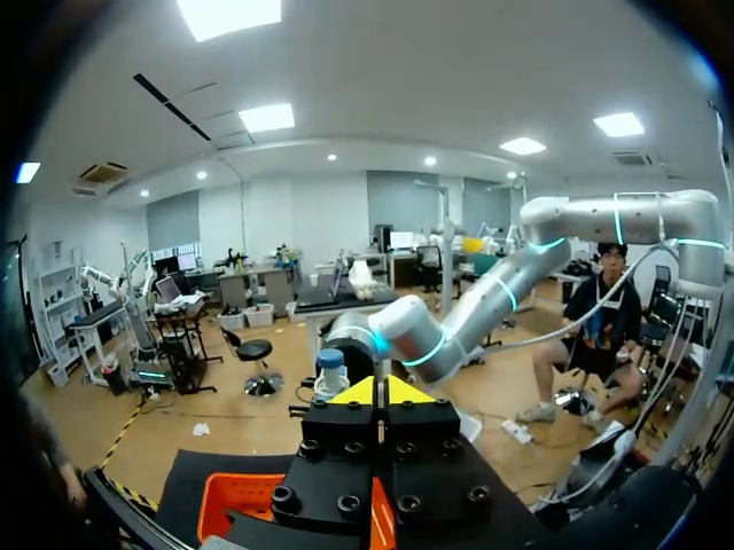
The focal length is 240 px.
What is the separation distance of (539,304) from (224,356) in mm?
4692

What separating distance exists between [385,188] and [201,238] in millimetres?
4156

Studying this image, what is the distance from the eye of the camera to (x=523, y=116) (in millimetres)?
2030

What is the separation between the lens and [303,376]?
201.2 cm

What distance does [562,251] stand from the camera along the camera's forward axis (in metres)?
0.423

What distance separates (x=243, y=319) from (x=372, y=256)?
8.832 ft

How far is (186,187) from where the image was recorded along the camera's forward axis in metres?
3.440

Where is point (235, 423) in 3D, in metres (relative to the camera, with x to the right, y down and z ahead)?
(-1.019, 0.981, 1.317)

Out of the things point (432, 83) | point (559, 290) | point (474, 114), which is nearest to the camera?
point (432, 83)

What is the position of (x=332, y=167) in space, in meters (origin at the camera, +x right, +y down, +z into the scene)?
(-0.905, -2.310, 4.292)

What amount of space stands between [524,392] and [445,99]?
9.591 feet

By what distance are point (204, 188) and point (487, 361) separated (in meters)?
5.783

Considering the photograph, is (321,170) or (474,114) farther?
(321,170)

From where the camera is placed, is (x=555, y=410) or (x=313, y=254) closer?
(x=555, y=410)

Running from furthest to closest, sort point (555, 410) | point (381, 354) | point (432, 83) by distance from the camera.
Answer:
point (432, 83)
point (555, 410)
point (381, 354)

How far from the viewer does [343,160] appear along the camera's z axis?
12.858ft

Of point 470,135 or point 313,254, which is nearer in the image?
point 470,135

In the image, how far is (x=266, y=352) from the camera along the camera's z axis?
1.709 metres

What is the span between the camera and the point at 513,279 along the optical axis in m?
0.445

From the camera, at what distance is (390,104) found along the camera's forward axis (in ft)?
7.121

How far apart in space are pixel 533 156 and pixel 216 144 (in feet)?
17.090

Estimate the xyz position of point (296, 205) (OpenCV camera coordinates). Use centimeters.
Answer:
(-161.3, -158.8, 442.3)

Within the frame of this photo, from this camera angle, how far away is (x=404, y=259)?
4934 millimetres
